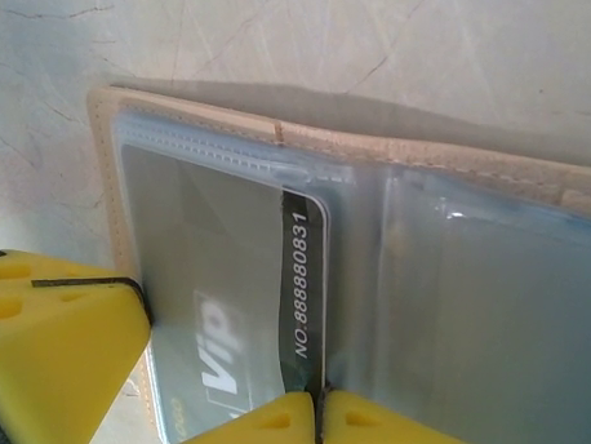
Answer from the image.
### What is the distance between the camera and pixel (532, 333)? In centimeters, please.
Around 7.2 cm.

### Quick one: depth of pixel (249, 81)? In centimeters, please.
Around 9.2 cm.

### What's the camera depth reading for pixel (98, 100)? In centimeters, please.
Around 11.9 cm.

### What's the distance to pixel (180, 190) from the camera position? In centimeters, please.
Around 10.5 cm.

### Now find how far pixel (303, 100) is from pixel (532, 333). In centimeters, please.
Around 5.1 cm.

### Depth to pixel (138, 4), please. In centimeters, please.
Around 10.2 cm.

### Estimate the camera's range to pixel (387, 232). In centimeters, please.
Around 7.9 cm.

